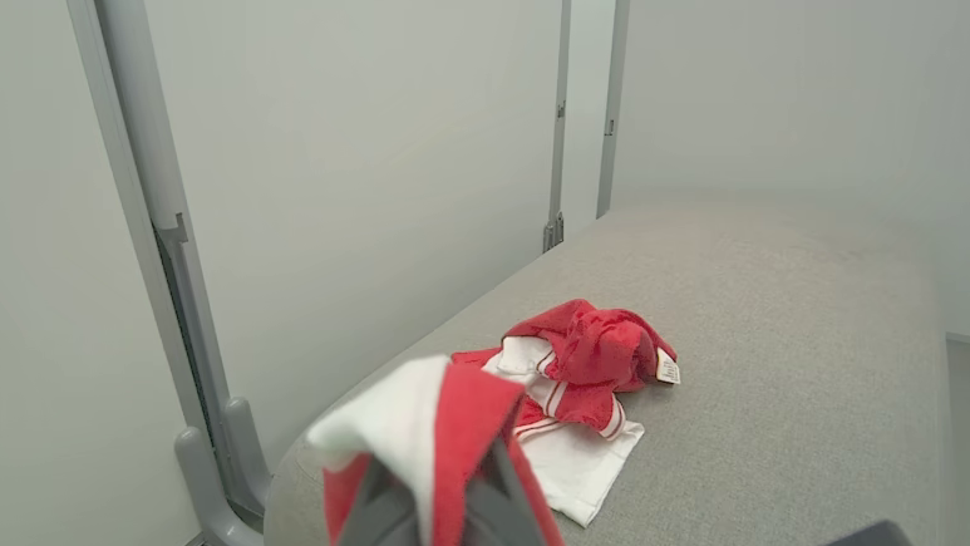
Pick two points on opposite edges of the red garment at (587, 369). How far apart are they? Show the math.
True span ≈ 9.2 cm
Endpoints: (582, 422), (594, 308)
Apparent span = √((594 - 582)² + (422 - 308)²) = 115 px
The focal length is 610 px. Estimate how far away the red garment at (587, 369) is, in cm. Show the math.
Distance = focal length × true span / apparent span = 610 × 9.2 / 115 = 48.8 cm
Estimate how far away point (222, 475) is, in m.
0.856
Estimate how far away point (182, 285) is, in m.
0.718
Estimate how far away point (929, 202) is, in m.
1.227
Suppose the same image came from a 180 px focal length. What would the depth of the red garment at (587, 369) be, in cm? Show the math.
Distance = focal length × true span / apparent span = 180 × 9.2 / 115 = 14.4 cm
